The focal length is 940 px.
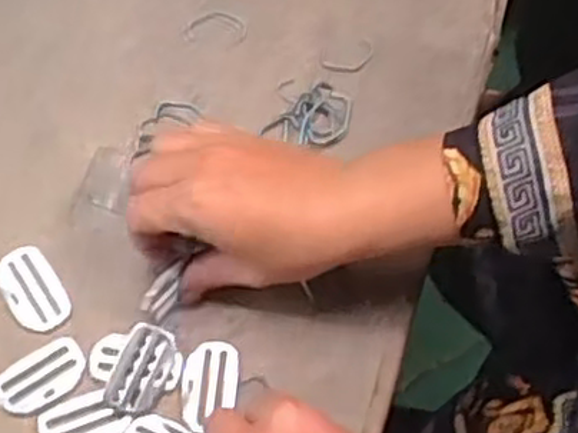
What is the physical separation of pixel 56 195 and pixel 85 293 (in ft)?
0.186

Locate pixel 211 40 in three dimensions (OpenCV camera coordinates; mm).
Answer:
(-44, -100, 534)

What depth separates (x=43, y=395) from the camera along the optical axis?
0.482 metres

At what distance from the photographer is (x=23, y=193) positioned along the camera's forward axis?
50.9 cm

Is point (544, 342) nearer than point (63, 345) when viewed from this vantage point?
No

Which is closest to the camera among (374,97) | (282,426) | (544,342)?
(282,426)

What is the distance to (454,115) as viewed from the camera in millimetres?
528

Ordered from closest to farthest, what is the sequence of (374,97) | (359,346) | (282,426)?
(282,426) < (359,346) < (374,97)

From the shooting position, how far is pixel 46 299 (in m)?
0.494

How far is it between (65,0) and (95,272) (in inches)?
6.38

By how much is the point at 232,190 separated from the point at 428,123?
157mm

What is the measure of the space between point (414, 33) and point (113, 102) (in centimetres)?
17.7

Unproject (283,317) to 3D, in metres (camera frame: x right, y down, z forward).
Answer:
(-0.003, 0.053, 0.492)

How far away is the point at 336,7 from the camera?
0.544 metres

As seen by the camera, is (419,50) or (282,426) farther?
(419,50)

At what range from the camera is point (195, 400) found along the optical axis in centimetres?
48.0

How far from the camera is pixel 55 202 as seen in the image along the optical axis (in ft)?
1.668

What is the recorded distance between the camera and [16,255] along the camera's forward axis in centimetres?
50.0

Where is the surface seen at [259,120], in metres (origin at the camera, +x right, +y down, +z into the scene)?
(-0.016, -0.054, 0.525)

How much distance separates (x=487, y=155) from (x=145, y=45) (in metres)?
0.217

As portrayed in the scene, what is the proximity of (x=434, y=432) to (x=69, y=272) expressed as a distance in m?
0.263

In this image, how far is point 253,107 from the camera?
1.728 ft

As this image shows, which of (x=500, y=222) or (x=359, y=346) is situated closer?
(x=500, y=222)
